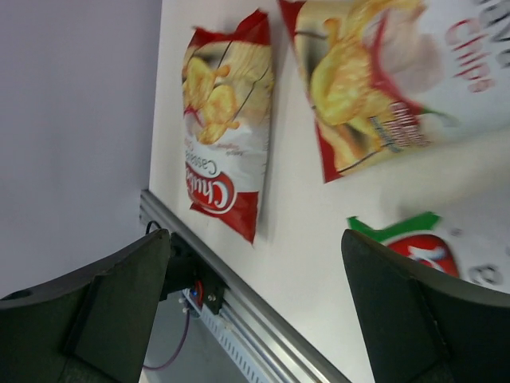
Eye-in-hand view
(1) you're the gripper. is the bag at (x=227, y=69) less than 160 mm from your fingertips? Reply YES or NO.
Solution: NO
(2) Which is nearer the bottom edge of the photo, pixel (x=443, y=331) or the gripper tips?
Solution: pixel (x=443, y=331)
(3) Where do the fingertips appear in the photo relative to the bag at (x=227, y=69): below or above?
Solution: below
